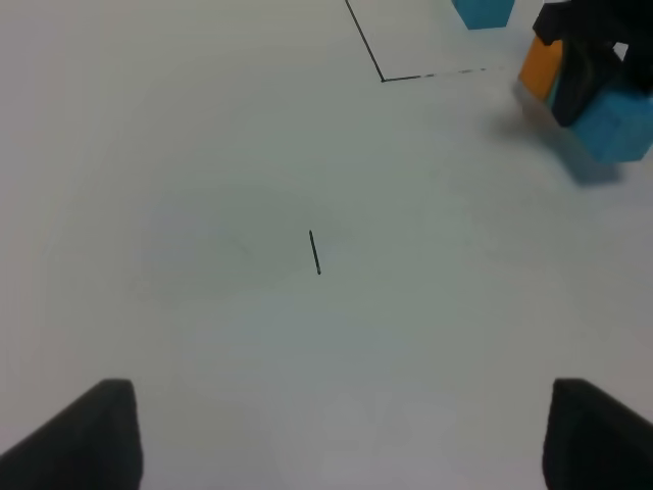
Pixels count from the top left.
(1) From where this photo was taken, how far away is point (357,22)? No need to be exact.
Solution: ~0.59 metres
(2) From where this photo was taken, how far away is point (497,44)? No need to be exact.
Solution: ~0.58 metres
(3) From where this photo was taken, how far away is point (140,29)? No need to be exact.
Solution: ~0.56 metres
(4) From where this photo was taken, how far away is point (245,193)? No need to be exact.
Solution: ~0.46 metres
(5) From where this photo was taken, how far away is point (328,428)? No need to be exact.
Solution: ~0.36 metres
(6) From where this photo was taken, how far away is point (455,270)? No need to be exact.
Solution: ~0.43 metres
